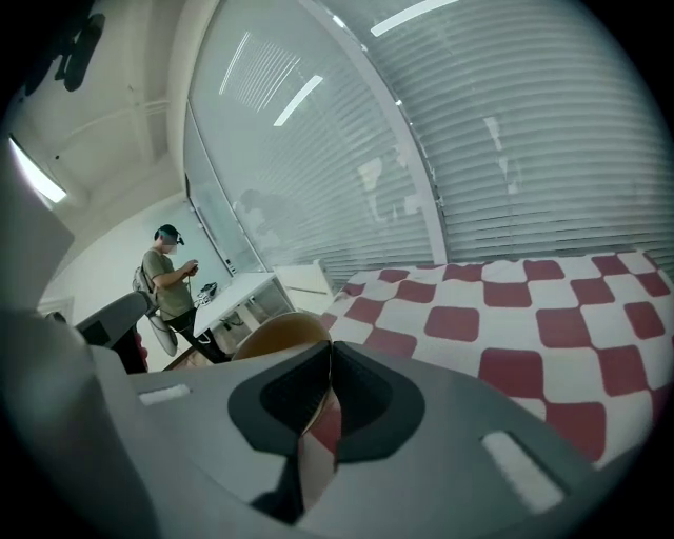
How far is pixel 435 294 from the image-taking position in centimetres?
26.3

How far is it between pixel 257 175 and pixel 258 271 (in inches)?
30.63

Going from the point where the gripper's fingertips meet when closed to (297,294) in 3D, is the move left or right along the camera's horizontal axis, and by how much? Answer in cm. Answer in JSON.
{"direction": "left", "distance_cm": 15.6}

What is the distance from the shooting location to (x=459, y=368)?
0.138 metres

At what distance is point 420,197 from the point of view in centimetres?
30.3

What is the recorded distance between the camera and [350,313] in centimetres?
33.1

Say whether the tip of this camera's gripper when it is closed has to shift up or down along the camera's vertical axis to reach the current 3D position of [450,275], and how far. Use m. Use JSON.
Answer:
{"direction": "up", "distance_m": 0.032}

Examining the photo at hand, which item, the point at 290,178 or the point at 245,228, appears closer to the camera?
the point at 290,178

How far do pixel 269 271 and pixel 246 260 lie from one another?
34.0cm

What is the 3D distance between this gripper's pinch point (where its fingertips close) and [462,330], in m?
0.202

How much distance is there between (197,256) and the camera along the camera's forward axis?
2105mm

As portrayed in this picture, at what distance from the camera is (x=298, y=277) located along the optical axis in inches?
22.97

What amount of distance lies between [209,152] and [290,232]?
86.8 centimetres

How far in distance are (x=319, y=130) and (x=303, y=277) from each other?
45.6 centimetres

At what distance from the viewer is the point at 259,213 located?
735 millimetres

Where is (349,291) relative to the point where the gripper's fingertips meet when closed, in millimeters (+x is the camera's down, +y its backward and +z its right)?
(14, -302, 43)

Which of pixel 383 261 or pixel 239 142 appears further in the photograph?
pixel 239 142

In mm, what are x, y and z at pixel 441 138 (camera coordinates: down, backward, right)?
(-239, -218, 201)

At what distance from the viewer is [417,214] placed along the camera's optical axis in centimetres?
32.9

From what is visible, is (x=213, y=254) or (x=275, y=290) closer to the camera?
(x=275, y=290)

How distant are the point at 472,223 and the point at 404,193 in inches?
6.29

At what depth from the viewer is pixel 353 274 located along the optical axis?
56.5cm

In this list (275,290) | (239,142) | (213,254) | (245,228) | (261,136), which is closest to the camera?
(261,136)

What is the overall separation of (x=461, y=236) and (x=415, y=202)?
128mm

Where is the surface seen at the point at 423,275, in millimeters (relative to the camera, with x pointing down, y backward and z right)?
(22, -324, 196)

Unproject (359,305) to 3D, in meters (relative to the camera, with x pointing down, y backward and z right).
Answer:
(0.088, -0.337, 0.053)

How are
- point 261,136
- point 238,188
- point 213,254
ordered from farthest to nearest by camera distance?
point 213,254 > point 238,188 > point 261,136
